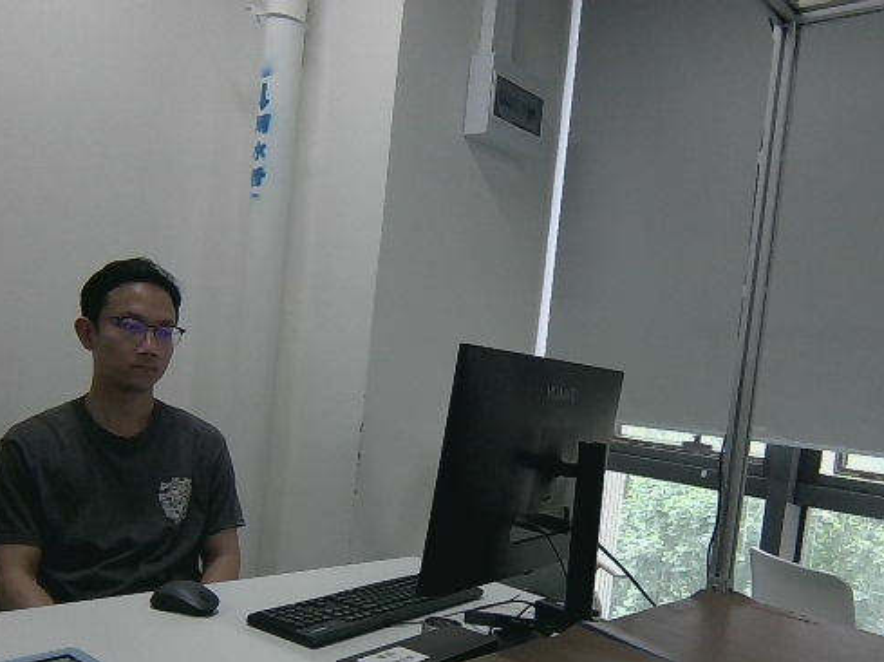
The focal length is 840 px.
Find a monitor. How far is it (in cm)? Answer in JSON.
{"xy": [530, 420], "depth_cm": 114.8}
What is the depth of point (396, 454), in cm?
245.9
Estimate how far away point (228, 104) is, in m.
2.567
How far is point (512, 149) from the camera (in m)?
2.586
